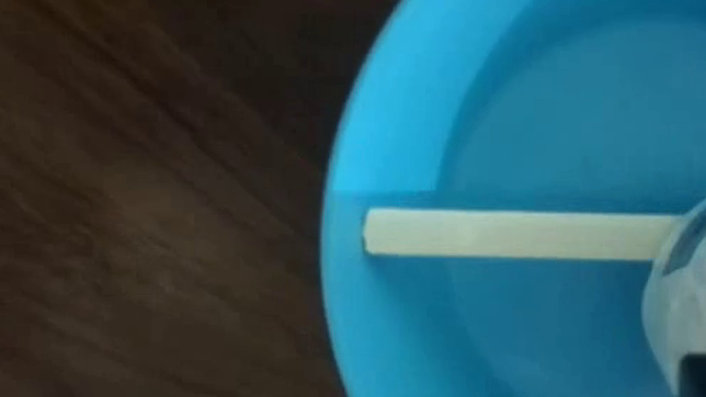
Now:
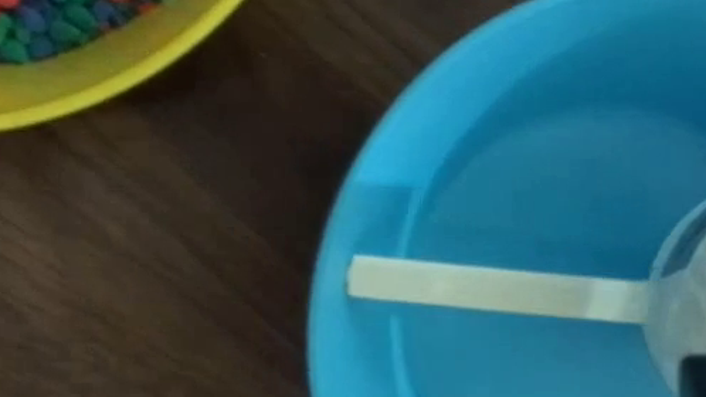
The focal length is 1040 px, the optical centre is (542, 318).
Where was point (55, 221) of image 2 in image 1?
[35, 91]
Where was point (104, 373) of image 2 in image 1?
[88, 256]
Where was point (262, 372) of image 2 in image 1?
[257, 258]
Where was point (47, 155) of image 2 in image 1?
[25, 19]
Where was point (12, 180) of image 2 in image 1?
out of view
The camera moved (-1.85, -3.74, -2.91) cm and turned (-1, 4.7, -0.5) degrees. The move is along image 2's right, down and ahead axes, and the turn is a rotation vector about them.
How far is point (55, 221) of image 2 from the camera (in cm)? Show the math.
In image 1: (35, 91)
Lens distortion: small
Without the rotation = (35, 91) rotated by (1, -4.7, 0.5) degrees = (-75, 56)
Parallax in y = 56 − 221 = -165 px
Pixels from centre = 56 − 318 = -262 px
Depth = (focal length × move down − pixels from centre × move ahead) ÷ parallax = (1040 × (-3.74) − (-262) × (-2.91)) ÷ (-165) = (-3889.6 − 762.42) ÷ (-165) = -4652.02 ÷ (-165) = 28.2 cm
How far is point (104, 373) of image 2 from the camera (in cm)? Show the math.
In image 1: (88, 256)
Lens distortion: small
Without the rotation = (88, 256) rotated by (1, -4.7, 0.5) degrees = (-18, 230)
Parallax in y = 230 − 373 = -143 px
Pixels from centre = 230 − 318 = -88 px
Depth = (focal length × move down − pixels from centre × move ahead) ÷ parallax = (1040 × (-3.74) − (-88) × (-2.91)) ÷ (-143) = (-3889.6 − 256.08) ÷ (-143) = -4145.68 ÷ (-143) = 29.0 cm
